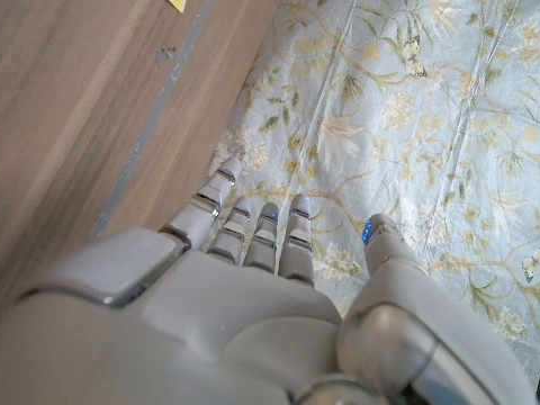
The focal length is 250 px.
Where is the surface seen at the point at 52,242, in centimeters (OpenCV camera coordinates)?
(-15.6, 2.7, 18.3)

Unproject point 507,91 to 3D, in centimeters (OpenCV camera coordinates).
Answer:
(56.2, -24.1, 58.3)

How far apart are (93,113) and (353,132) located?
1.520 feet

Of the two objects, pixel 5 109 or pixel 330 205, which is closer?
pixel 5 109

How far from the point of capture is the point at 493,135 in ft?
1.879

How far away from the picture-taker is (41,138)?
0.147 metres

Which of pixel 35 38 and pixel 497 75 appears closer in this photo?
pixel 35 38

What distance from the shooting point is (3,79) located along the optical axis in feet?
0.390

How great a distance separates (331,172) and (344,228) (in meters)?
0.113

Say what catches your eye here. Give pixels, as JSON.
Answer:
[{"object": "sticker", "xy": [177, 5]}]

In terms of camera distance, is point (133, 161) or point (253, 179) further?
point (253, 179)

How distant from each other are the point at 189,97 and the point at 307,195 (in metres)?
0.296

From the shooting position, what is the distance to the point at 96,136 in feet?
0.616

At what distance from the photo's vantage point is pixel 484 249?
0.555 m

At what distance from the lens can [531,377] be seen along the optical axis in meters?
0.544

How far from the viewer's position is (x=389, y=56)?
1.768 feet

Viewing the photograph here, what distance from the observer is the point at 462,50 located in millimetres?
575

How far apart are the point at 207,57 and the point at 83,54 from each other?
19.7 centimetres
